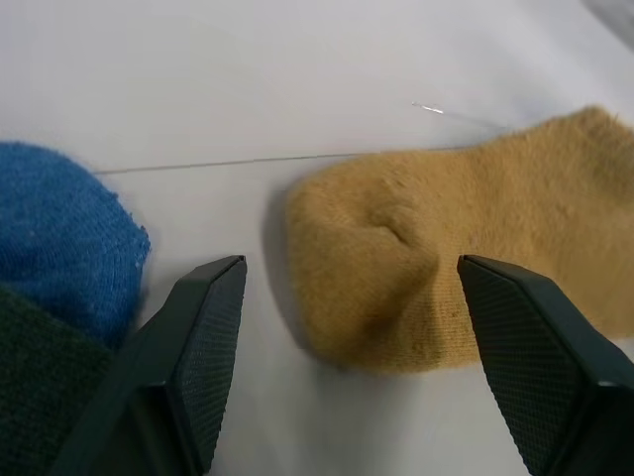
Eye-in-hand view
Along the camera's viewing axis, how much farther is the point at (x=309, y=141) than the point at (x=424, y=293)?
3.6 cm
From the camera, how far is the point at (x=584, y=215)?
14.1 cm
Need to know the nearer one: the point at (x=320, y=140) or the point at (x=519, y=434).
The point at (x=519, y=434)
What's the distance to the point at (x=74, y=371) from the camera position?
7.1 cm
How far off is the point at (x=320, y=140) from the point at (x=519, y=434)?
10.5 cm
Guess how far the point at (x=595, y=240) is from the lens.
13.9 cm
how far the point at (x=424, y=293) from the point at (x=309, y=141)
6.8 cm
